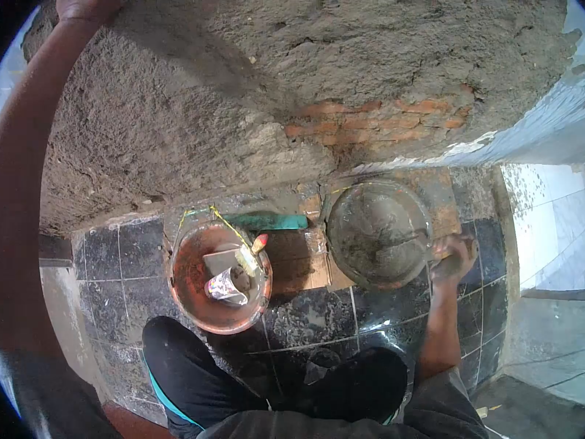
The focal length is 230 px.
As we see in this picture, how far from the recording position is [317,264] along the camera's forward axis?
0.715 metres

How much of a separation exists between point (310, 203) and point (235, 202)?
0.835ft

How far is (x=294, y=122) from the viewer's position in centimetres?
43.3

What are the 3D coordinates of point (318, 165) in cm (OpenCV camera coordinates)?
(7.2, -15.5, 62.7)

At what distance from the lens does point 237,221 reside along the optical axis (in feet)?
2.340

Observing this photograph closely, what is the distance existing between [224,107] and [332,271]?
1.872ft

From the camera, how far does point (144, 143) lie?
14.21 inches

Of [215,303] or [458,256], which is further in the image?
[215,303]

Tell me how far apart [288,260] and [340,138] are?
0.405 m

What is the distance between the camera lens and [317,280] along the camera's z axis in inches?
27.91

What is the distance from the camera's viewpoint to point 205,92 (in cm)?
28.1

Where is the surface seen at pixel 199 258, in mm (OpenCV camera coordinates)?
(-285, 117, 646)

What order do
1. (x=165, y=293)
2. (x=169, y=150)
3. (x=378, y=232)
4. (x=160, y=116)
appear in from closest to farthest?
(x=160, y=116), (x=169, y=150), (x=378, y=232), (x=165, y=293)

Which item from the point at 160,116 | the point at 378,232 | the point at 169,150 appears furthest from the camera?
the point at 378,232

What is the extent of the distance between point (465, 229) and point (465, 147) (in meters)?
0.365

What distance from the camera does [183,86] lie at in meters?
0.254

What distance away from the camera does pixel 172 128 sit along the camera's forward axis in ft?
1.126

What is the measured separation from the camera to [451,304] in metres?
0.331

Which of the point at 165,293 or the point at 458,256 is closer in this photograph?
the point at 458,256

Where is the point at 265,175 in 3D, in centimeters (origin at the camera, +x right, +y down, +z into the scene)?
(-8.0, -13.0, 65.7)

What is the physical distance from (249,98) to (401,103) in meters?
0.308

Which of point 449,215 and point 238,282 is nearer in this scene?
point 238,282

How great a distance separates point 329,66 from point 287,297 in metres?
0.648
